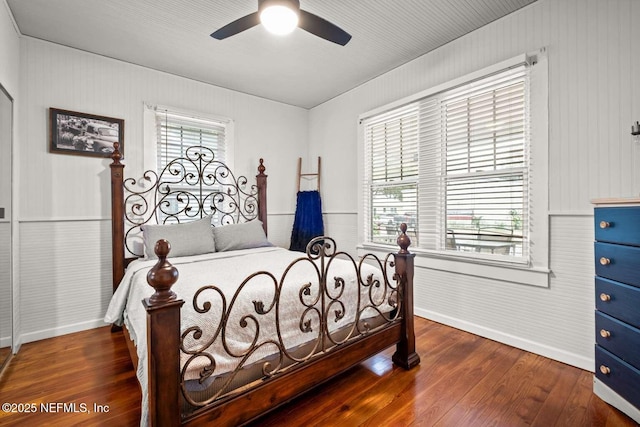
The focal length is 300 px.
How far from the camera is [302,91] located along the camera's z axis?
3.87 meters

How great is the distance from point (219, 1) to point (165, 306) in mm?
2176

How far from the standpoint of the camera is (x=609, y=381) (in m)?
1.66

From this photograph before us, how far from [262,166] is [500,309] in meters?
2.94

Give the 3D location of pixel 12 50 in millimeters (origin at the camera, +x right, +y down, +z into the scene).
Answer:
(-2395, -1270, 2363)

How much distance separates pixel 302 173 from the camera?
14.6ft

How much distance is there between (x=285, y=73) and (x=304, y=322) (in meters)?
2.76

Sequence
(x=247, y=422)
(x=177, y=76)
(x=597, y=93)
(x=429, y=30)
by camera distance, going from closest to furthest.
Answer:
(x=247, y=422)
(x=597, y=93)
(x=429, y=30)
(x=177, y=76)

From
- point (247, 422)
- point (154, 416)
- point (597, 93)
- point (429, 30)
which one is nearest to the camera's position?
point (154, 416)

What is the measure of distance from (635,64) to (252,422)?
9.88ft

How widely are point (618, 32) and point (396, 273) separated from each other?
6.76 ft

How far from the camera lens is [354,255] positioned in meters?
3.81

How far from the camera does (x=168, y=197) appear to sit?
10.8 feet

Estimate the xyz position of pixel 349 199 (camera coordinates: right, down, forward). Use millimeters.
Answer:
(377, -179, 3879)

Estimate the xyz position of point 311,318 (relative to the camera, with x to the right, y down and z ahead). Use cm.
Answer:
(-5, 59, 169)

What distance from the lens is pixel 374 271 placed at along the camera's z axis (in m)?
2.09

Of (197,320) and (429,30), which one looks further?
(429,30)

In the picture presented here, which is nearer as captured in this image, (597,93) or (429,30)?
(597,93)

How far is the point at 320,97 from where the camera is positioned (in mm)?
4074

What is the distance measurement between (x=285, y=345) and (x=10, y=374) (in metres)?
1.98

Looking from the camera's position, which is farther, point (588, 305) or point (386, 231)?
point (386, 231)

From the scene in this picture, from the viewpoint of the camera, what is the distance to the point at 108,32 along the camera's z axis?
2561mm

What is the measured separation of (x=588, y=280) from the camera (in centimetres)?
204
